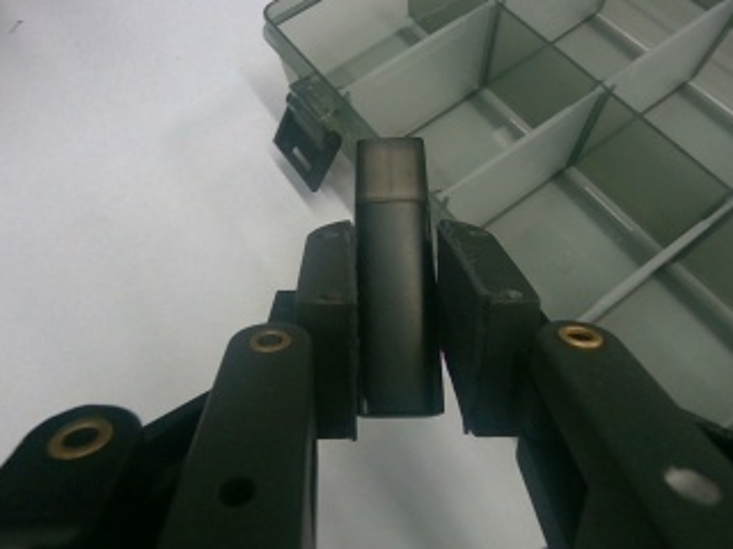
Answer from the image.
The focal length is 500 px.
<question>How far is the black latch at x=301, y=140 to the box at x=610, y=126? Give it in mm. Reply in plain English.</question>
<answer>102 millimetres or so.</answer>
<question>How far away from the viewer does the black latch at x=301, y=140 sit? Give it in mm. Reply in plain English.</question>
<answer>Somewhere near 180 millimetres.</answer>
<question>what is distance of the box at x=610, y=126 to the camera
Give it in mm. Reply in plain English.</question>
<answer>I'd say 155 millimetres.</answer>
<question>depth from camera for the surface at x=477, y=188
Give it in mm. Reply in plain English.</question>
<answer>The depth is 147 millimetres.</answer>
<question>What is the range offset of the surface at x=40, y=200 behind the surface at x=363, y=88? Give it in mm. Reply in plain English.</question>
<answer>41 millimetres.</answer>
